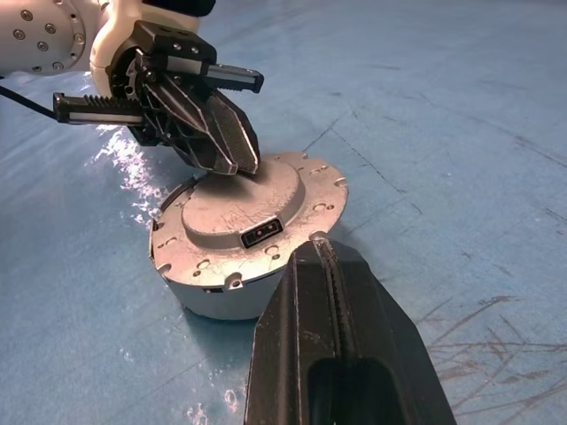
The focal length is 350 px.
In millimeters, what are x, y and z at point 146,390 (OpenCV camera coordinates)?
(-59, 77, 152)

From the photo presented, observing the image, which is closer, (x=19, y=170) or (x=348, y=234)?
(x=348, y=234)

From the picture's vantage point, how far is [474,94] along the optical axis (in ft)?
0.886

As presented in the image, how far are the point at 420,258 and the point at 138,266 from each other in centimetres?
15.6

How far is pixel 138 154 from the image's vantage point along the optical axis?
12.07 inches

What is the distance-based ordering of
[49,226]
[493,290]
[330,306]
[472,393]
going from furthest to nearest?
1. [49,226]
2. [493,290]
3. [472,393]
4. [330,306]

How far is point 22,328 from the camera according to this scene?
18.9 cm

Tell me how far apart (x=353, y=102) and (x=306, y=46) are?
0.173 metres

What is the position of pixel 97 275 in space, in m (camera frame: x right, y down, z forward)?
(-0.109, 0.037, 0.207)

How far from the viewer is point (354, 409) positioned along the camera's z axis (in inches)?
2.42

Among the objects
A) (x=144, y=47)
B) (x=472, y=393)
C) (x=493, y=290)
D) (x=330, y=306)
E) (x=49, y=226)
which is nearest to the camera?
(x=330, y=306)

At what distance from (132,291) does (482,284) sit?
176mm

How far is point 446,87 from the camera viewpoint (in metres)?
0.286

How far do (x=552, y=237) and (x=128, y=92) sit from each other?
230 millimetres

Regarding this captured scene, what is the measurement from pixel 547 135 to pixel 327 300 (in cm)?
22.7

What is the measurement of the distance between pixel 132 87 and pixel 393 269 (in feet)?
0.556

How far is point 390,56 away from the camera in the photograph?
355 mm

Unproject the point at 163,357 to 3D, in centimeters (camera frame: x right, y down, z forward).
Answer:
(-5.4, 6.7, 16.1)

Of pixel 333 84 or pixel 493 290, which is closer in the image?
pixel 493 290

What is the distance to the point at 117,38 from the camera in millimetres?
189

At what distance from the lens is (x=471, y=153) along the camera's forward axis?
0.719ft

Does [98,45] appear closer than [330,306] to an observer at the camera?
No

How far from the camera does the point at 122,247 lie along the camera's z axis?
220mm
